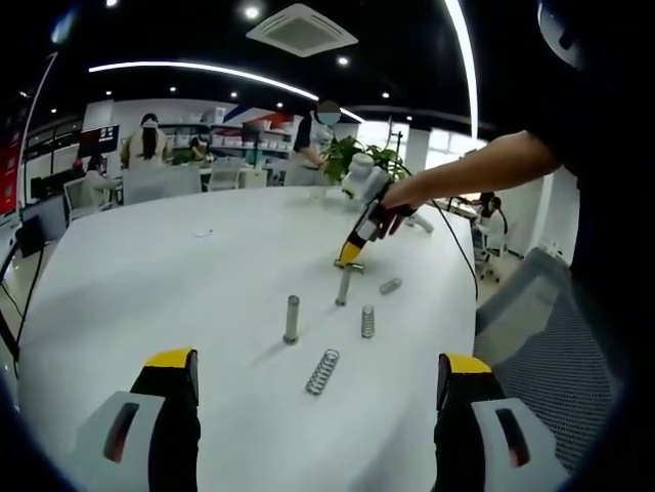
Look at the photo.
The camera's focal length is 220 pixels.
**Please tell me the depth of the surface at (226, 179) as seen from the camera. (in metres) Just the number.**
2.710

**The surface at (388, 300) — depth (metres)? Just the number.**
0.326

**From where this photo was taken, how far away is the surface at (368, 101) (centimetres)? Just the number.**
420.7

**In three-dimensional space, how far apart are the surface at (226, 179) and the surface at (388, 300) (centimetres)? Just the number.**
302.0

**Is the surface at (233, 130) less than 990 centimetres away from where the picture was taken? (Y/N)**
Y

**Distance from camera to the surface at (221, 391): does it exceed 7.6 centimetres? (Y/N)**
Y

